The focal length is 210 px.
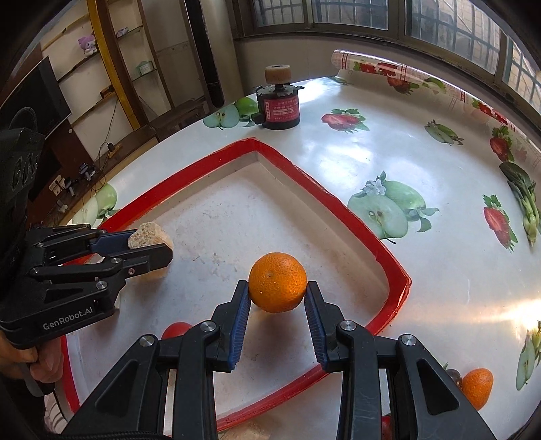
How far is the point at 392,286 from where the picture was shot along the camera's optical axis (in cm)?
11.9

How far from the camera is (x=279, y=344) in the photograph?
0.12 meters

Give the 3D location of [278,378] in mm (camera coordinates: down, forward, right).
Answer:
(94, 110, 1)

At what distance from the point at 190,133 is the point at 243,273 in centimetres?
23.1

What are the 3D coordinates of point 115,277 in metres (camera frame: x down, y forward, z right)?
(0.025, 0.092, -0.093)

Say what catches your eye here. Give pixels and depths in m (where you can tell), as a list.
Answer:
- tray [338, 206]: 0.145 m
- orange [278, 282]: 0.107 m
- dark plum [453, 376]

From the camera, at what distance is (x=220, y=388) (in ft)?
0.35

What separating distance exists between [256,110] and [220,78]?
5.186 feet

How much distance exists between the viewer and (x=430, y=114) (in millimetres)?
283

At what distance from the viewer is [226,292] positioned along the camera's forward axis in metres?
0.15

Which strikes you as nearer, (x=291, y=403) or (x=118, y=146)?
(x=291, y=403)

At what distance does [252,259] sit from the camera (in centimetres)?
15.8

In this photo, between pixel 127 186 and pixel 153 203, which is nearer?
pixel 153 203

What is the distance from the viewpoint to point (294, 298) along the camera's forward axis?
10.8cm

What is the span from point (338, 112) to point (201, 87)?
192.0cm

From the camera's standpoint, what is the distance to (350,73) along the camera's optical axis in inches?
13.99

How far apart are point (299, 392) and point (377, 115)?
1.228 ft

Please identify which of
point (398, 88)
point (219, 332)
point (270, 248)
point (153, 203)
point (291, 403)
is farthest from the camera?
point (398, 88)
